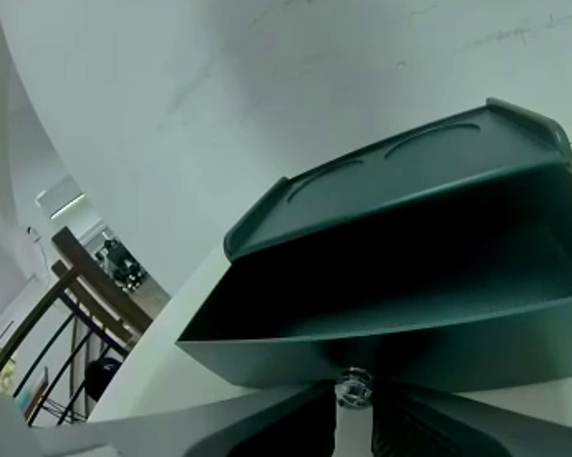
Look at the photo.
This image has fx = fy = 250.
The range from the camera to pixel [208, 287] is 40.5 centimeters.
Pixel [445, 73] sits 25.3 centimeters from the camera.
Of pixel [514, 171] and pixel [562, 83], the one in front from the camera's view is pixel [514, 171].
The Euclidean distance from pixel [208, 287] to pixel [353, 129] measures 32.9 centimeters.
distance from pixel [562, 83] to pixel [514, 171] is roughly 28.3 centimeters
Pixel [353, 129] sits 35.3 centimeters from the camera.
